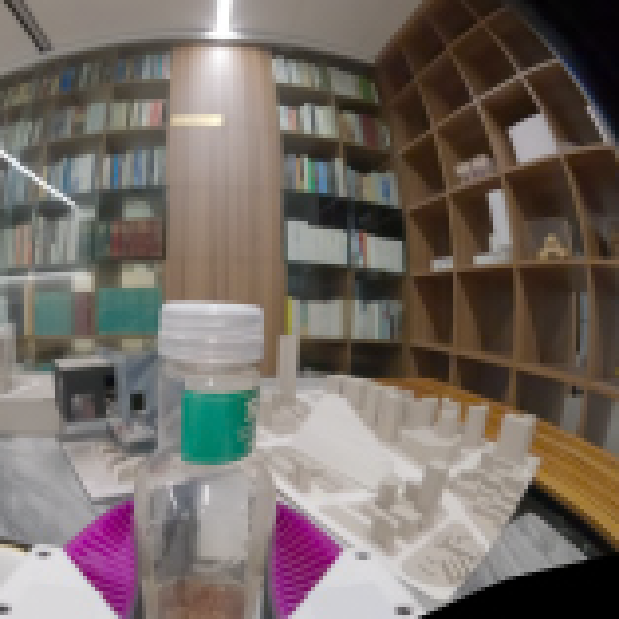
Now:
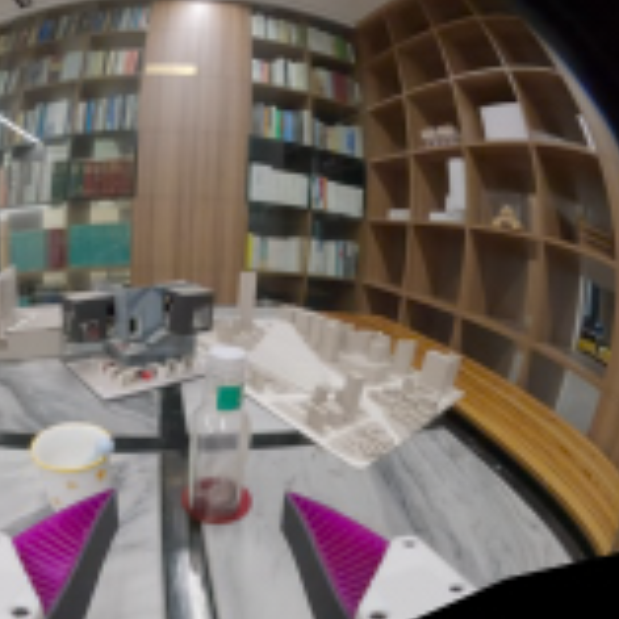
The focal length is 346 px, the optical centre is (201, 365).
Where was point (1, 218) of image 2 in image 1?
[27, 279]
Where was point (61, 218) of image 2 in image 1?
[89, 281]
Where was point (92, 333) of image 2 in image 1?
[87, 409]
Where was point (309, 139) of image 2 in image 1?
[344, 190]
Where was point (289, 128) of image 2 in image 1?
[323, 179]
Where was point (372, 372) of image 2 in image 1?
[444, 451]
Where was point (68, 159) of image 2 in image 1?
[96, 218]
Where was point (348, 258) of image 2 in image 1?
[393, 318]
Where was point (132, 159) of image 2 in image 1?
[161, 218]
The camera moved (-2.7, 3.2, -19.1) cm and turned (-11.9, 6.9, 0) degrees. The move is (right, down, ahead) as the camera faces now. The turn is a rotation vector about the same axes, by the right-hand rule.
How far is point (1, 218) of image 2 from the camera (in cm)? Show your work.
Same point in image 1: (27, 279)
Lens distortion: too large to triangulate
Estimated depth ≈ 198.0 cm
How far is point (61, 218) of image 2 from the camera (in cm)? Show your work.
Same point in image 1: (89, 281)
Lens distortion: too large to triangulate
Estimated depth ≈ 207.4 cm
